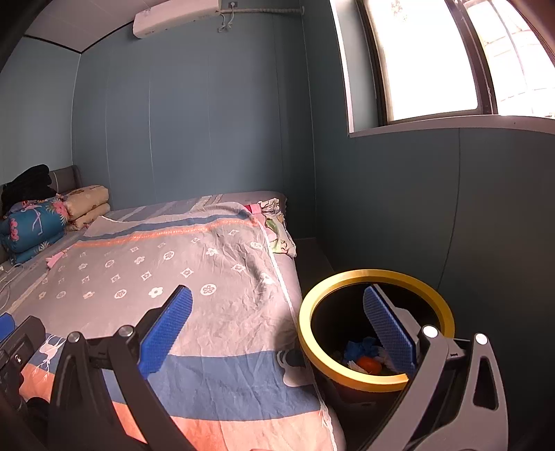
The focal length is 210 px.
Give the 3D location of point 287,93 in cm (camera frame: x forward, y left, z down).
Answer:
(154.4, -7.4, -111.2)

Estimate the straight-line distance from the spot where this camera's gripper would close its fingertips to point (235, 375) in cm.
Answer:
25.3

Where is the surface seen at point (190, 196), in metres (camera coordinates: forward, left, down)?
(1.795, 0.793, -0.261)

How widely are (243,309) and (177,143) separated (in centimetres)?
171.5

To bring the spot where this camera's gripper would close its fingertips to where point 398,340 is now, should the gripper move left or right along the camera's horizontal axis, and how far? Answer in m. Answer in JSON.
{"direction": "right", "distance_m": 0.051}

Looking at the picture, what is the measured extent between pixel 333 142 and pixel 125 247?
1.240 meters

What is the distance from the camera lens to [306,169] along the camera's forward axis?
1.764m

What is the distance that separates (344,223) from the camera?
1.141m

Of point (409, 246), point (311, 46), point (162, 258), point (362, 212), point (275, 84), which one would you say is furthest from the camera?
point (275, 84)

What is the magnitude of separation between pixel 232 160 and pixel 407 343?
1.811 metres

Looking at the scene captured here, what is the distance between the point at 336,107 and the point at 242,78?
3.227 ft

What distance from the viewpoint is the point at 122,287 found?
511mm

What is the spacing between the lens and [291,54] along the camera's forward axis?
1.415m

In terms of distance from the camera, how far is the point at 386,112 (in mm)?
800

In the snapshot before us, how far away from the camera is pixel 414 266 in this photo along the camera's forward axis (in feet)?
1.691

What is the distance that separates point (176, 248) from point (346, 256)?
2.844ft

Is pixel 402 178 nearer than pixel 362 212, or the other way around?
pixel 402 178

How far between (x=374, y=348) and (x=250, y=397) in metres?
0.311

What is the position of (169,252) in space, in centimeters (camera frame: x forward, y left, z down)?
(68.1, 38.7, 9.5)

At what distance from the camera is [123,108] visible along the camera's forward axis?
4.772 feet

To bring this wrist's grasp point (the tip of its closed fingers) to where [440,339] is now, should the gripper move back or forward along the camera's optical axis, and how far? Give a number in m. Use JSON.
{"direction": "back", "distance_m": 0.073}

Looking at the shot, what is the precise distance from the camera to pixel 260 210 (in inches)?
41.30

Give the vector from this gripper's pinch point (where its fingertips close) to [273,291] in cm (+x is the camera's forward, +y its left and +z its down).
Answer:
(34.2, 1.2, 11.5)

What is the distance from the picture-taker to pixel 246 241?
27.39 inches

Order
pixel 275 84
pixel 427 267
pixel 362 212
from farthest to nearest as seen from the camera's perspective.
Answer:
pixel 275 84, pixel 362 212, pixel 427 267

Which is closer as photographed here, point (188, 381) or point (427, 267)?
point (188, 381)
